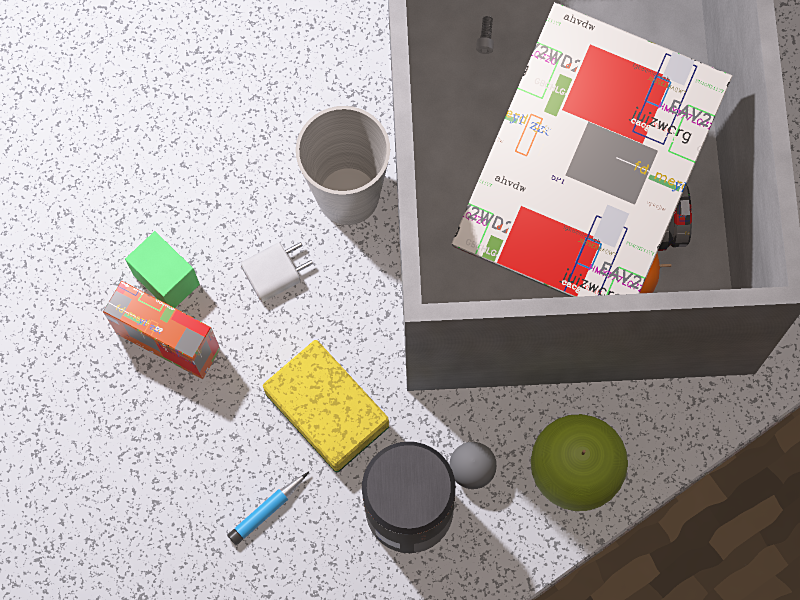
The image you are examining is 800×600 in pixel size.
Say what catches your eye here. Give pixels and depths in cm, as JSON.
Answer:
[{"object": "block", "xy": [162, 270], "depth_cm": 151.7}, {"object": "sponge", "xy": [326, 405], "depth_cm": 149.9}]

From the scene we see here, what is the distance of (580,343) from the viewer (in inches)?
55.42

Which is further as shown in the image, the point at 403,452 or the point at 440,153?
the point at 440,153

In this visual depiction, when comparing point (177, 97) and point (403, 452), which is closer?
point (403, 452)

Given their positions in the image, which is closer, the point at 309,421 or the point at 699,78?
the point at 699,78

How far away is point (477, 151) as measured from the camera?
159.3 centimetres

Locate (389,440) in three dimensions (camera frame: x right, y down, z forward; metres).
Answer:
(-0.009, 0.120, 1.523)

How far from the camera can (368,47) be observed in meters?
1.63

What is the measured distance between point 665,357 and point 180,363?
1.342 ft

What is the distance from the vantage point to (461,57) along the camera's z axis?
1.62 m

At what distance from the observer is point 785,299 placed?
1325mm

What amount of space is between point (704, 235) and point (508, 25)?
26.3 centimetres

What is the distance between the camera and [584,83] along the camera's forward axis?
140.7cm

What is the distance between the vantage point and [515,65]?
1616 mm

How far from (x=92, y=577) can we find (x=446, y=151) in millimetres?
482

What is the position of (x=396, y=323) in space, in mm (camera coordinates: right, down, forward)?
(-3, 20, 1552)

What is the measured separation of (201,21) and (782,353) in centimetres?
60.2

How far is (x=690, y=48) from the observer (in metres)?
1.62
